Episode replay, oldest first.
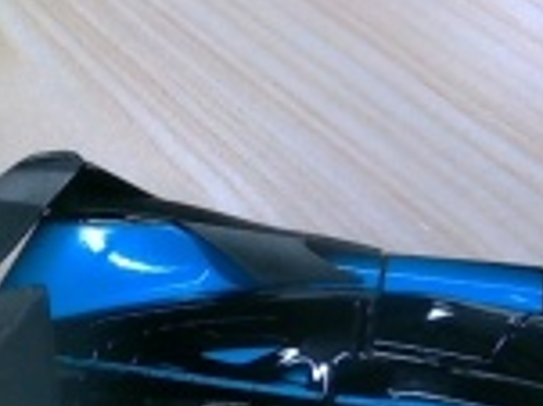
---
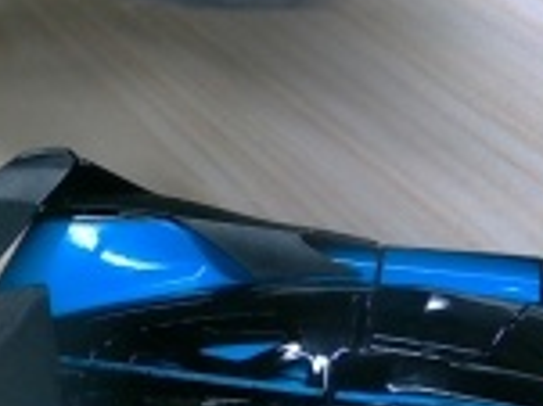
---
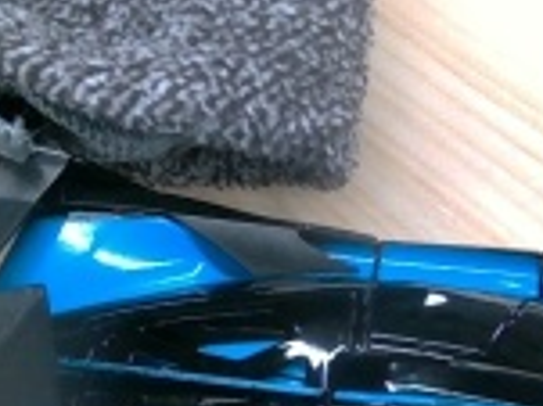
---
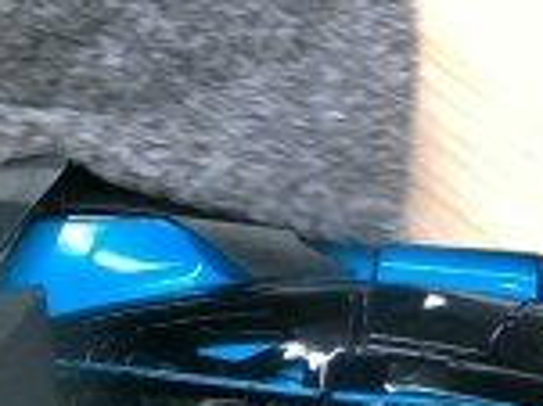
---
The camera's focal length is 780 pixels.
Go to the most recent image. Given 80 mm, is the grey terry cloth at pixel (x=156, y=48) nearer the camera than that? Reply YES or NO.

NO.

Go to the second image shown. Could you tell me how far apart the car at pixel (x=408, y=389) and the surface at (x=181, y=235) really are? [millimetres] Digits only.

42

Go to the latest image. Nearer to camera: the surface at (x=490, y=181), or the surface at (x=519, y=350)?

surface at (x=519, y=350)

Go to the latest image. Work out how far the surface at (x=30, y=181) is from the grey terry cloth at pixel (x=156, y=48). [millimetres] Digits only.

47

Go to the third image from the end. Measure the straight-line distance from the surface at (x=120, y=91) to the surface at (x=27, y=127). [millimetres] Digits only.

21

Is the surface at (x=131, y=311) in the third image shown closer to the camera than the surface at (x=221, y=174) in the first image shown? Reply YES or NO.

YES.

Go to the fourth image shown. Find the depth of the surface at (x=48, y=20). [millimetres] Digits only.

148

